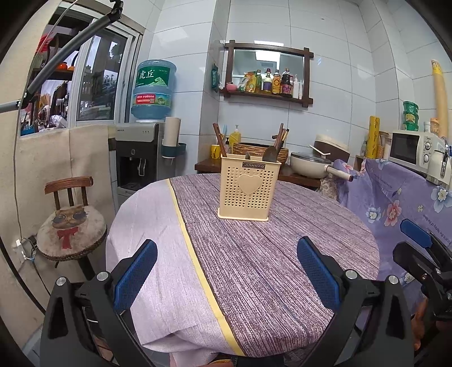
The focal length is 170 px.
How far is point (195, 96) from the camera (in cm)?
100.3
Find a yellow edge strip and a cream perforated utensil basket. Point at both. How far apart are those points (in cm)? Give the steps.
Yellow edge strip: pixel (225, 328), depth ≈ 16.1 cm
Cream perforated utensil basket: pixel (248, 181), depth ≈ 40.3 cm
Offset across the image ≈ 19.4 cm
Depth offset = 40.3 − 16.1 = 24.2 cm
Straight-line distance = √(offset across the image² + depth offset²) = √(19.4² + 24.2²) = 31.0 cm
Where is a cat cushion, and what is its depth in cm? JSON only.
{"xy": [80, 236], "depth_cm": 40.0}
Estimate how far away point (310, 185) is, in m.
0.967
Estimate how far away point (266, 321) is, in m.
0.171
